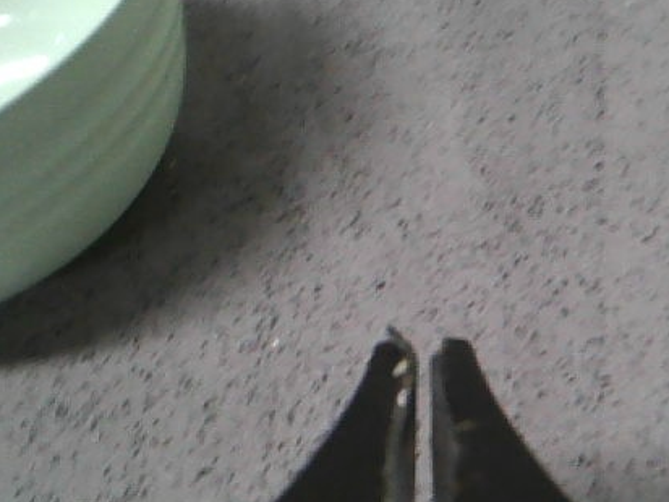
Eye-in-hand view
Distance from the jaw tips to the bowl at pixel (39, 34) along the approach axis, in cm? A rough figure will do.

24 centimeters.

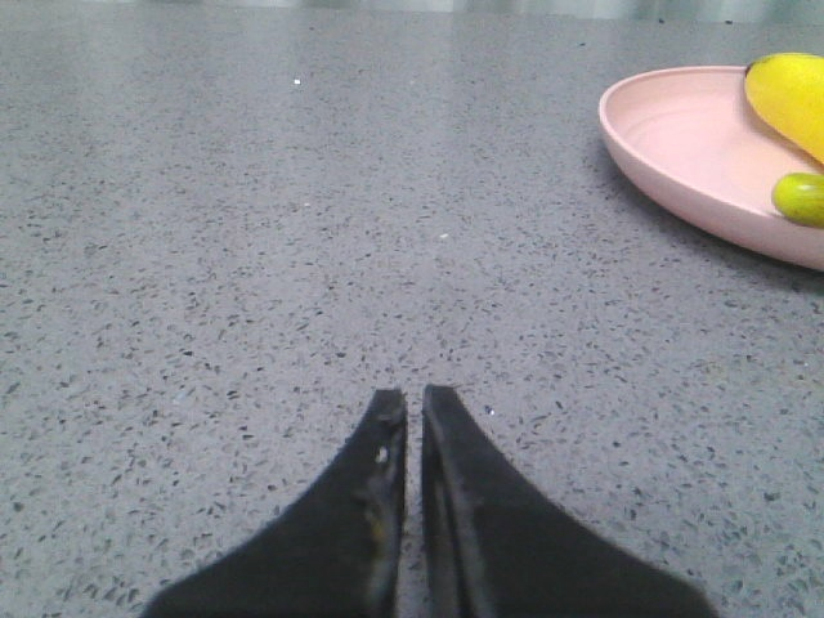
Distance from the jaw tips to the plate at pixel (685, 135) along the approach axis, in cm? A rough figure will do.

24 centimeters.

